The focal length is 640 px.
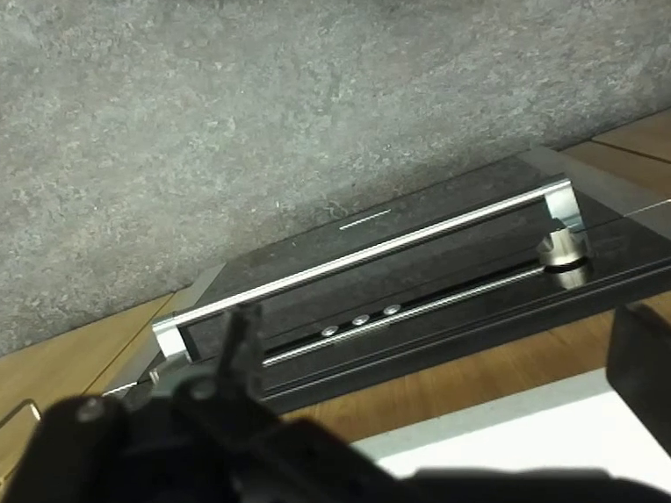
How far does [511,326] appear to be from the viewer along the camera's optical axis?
1.619 feet

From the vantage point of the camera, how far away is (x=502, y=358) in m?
0.479

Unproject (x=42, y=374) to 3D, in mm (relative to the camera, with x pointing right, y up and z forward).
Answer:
(-473, -199, 1026)

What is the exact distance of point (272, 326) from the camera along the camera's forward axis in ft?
2.161

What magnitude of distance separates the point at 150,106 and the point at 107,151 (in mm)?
128

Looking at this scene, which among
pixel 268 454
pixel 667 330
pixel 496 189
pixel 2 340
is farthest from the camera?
pixel 2 340

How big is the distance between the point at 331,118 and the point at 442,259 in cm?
62.5

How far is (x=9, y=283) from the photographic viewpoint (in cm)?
134.3

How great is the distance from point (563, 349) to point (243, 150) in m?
0.886

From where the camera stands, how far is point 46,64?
48.37 inches

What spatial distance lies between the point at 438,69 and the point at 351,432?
0.859 meters

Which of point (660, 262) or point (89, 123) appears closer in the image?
point (660, 262)

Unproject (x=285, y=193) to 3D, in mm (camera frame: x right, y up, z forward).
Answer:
(-97, 112, 1242)

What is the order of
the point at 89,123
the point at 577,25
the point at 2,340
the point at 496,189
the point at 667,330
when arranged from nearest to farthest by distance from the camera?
1. the point at 667,330
2. the point at 496,189
3. the point at 577,25
4. the point at 89,123
5. the point at 2,340

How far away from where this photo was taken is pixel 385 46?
1.162 meters

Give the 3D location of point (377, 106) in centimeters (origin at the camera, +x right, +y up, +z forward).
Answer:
(7.6, 26.8, 118.8)

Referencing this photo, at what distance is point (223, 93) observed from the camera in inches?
47.65

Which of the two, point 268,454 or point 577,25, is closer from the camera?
point 268,454

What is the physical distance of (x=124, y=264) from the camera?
1309mm

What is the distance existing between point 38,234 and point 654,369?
1359 mm

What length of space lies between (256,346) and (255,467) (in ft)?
0.155

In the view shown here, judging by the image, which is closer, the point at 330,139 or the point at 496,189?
the point at 496,189

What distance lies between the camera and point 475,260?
0.627 meters
